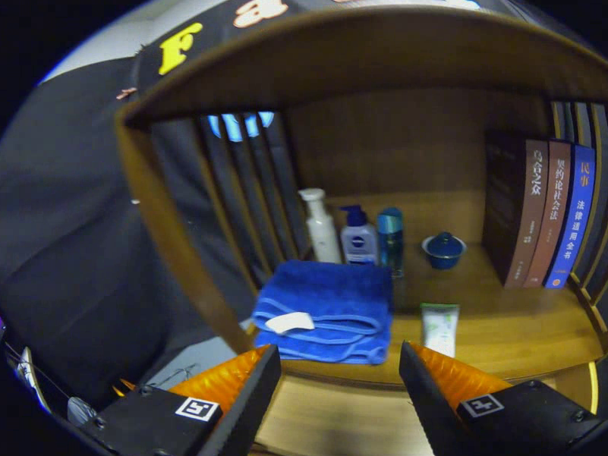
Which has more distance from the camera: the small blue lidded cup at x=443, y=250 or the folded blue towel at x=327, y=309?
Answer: the small blue lidded cup
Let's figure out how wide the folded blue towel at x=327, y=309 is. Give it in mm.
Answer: 174 millimetres
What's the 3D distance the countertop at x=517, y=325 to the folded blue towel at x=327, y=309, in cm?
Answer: 27.4 centimetres
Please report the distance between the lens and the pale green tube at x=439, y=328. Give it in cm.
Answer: 30.3 centimetres
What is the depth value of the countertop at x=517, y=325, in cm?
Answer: 27.5 centimetres
